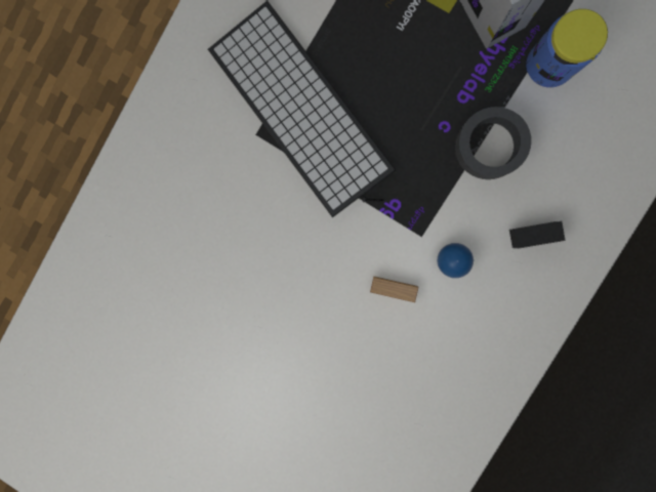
What is the distance between the camera and the spot at pixel <437, 255> (inches)? Digits only.
36.7
What is the distance between the camera and the block @ <537, 235> (inches)? Digits only.
34.7
What is the distance between the camera and the jar @ <567, 47> (inches)? Digits only.
30.4
